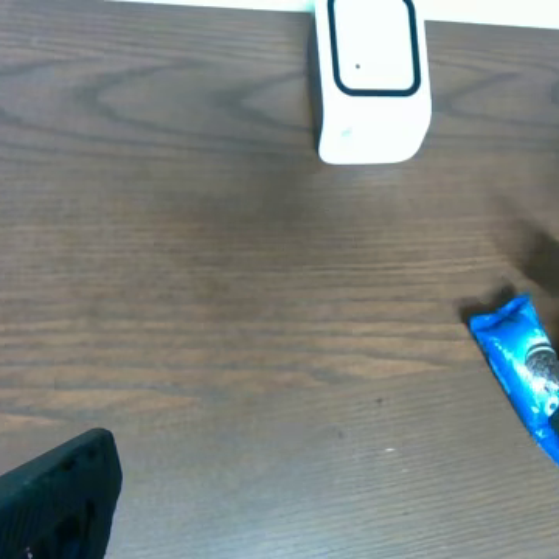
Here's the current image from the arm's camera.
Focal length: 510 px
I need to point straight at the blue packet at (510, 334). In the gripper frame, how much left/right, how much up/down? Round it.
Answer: Right by 12 centimeters, down by 14 centimeters
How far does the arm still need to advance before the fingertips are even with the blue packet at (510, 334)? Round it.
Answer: 26 centimeters
